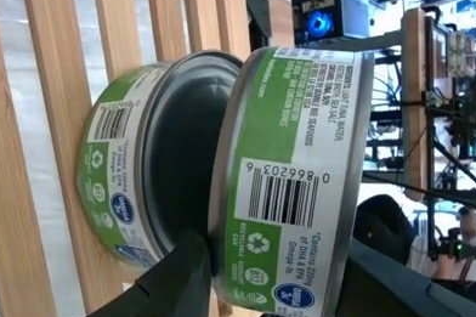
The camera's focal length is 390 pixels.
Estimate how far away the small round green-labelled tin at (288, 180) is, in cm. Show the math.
True size ≈ 3.0 cm
Edges: (214, 167), (357, 192)
Size in pixels = √((357 - 214)² + (192 - 167)²) = 145 px
Distance from the camera = focal length × true size / size in pixels = 390 × 3.0 / 145 = 8.1 cm
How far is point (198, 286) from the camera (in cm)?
8.3
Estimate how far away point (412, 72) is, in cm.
149.1
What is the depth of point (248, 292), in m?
0.095
